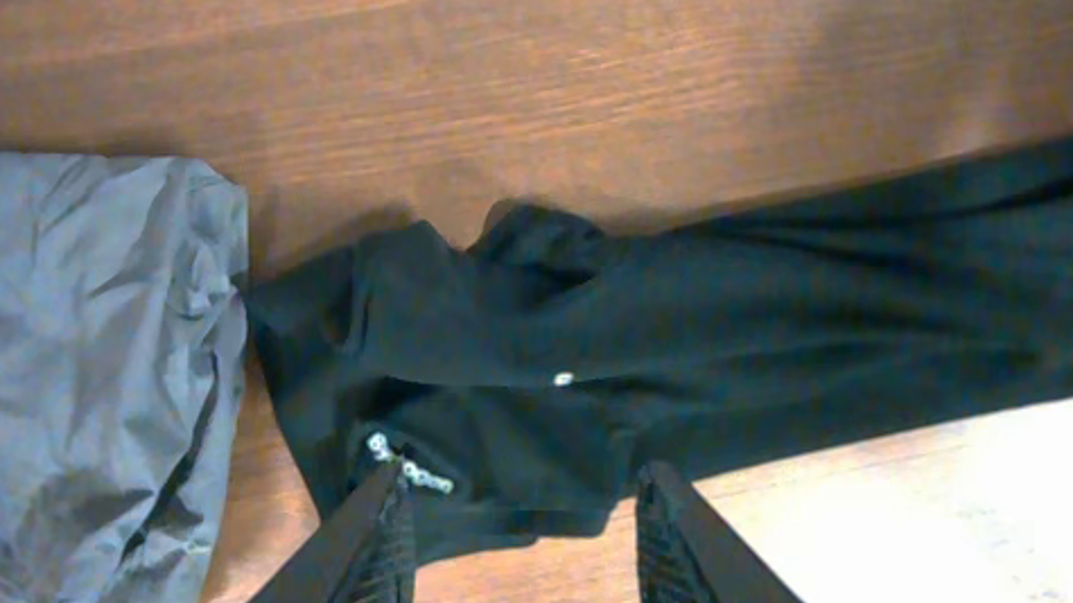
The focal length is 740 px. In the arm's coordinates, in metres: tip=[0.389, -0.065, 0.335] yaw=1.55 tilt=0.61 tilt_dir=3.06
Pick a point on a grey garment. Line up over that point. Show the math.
Grey garment: pixel (23, 306)
Where the gripper would land: (502, 388)
Gap right in the picture ≈ -0.258 m
Gap up in the picture ≈ 0.040 m
Picture right, in the arm's axes = (cos(yaw), sin(yaw)) = (cos(1.55), sin(1.55)) = (0.021, 1.000)
Picture up, in the arm's axes = (-sin(yaw), cos(yaw)) = (-1.000, 0.021)
Move = gap right × picture right + gap up × picture up = -0.258 × (0.021, 1.000) + 0.040 × (-1.000, 0.021) = (-0.045, -0.257) m
New position = tip + move = (0.389, -0.065) + (-0.045, -0.257) = (0.344, -0.322) m
Length of the move = √((-0.045)² + (-0.257)²) = 0.261 m
Lined up before the move (within 0.02 m)? 0.261 ≥ 0.02, so no
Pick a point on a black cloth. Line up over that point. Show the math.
Black cloth: pixel (997, 283)
Where the gripper would land: (502, 388)
Gap right in the picture ≈ 0.295 m
Gap up in the picture ≈ 0.062 m
Picture right, in the arm's axes = (cos(yaw), sin(yaw)) = (cos(1.55), sin(1.55)) = (0.021, 1.000)
Picture up, in the arm's axes = (-sin(yaw), cos(yaw)) = (-1.000, 0.021)
Move = gap right × picture right + gap up × picture up = 0.295 × (0.021, 1.000) + 0.062 × (-1.000, 0.021) = (-0.056, 0.296) m
New position = tip + move = (0.389, -0.065) + (-0.056, 0.296) = (0.333, 0.231) m
Length of the move = √((-0.056)² + 0.296²) = 0.301 m
Lined up before the move (within 0.02 m)? 0.301 ≥ 0.02, so no
